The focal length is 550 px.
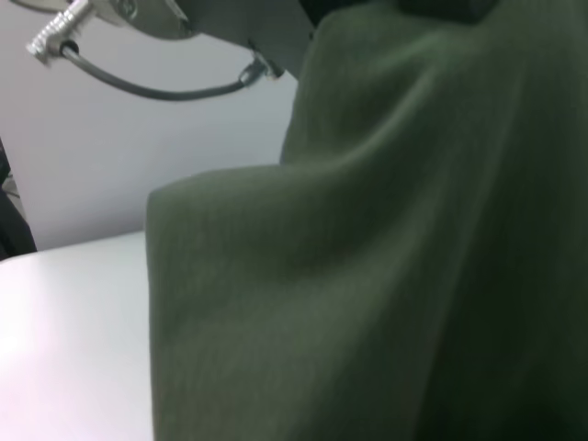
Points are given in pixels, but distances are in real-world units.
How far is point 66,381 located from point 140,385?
59 millimetres

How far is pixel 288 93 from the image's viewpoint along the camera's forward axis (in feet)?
2.26

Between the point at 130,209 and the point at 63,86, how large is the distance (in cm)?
15.9

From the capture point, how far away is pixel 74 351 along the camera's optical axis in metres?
0.45

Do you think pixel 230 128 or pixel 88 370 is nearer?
pixel 88 370

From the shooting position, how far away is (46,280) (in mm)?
575

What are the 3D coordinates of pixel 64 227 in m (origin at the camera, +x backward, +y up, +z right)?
(-0.672, -0.007, -0.281)

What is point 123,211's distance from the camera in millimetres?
688

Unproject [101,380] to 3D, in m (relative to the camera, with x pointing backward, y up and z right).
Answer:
(-0.414, -0.117, -0.146)

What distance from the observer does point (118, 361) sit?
1.425 ft

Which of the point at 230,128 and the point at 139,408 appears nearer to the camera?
the point at 139,408

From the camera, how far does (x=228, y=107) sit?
0.68 meters

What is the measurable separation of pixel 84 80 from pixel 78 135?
0.207 feet

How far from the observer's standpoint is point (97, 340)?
18.29 inches

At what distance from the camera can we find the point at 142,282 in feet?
1.81

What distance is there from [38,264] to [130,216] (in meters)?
0.12

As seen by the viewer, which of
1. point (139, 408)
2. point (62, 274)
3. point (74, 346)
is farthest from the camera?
point (62, 274)

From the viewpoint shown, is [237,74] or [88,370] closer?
[88,370]

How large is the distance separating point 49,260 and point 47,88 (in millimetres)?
189

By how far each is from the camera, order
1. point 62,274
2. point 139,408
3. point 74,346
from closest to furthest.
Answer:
point 139,408 → point 74,346 → point 62,274

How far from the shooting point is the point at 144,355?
0.44 meters

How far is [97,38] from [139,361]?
1.216 feet

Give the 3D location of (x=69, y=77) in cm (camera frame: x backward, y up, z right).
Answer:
(-62.0, 15.9, -25.4)
